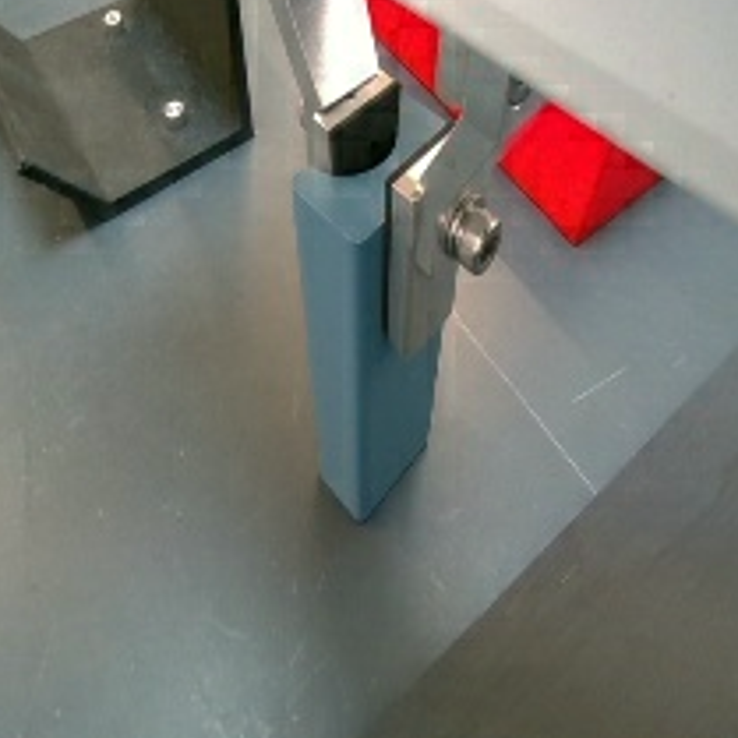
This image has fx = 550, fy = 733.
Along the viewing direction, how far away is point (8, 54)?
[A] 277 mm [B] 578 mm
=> A
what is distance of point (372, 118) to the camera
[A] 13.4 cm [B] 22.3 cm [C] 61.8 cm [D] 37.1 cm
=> A
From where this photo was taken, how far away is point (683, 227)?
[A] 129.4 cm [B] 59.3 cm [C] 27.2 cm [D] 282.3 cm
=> C
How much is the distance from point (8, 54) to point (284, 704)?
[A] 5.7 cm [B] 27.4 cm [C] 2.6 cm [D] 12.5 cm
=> B
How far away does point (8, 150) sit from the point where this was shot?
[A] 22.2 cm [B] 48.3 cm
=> A
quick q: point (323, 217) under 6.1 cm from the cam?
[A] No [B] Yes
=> A
